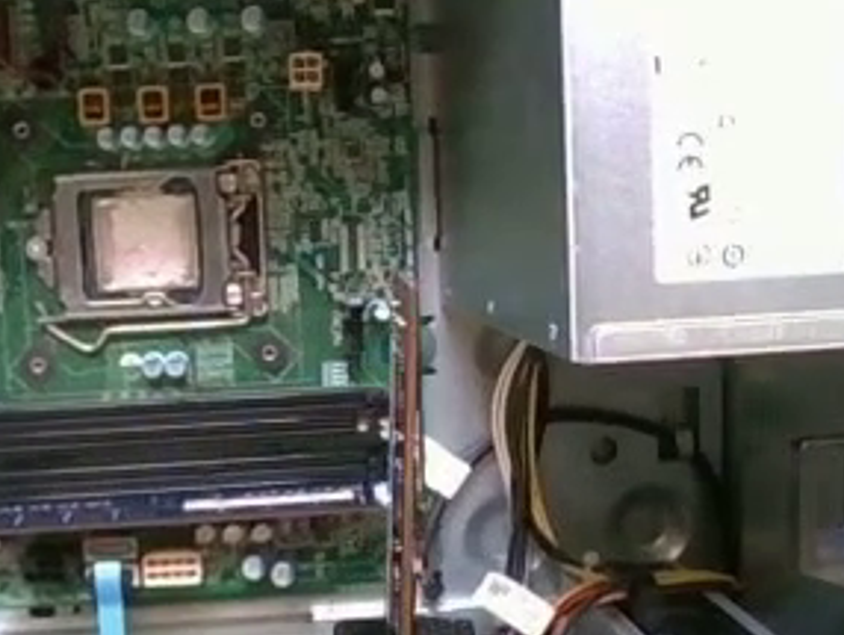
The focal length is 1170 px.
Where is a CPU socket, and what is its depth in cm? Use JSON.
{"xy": [143, 243], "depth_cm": 37.1}
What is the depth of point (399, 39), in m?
0.375
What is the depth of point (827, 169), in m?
0.244
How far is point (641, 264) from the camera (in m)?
0.244
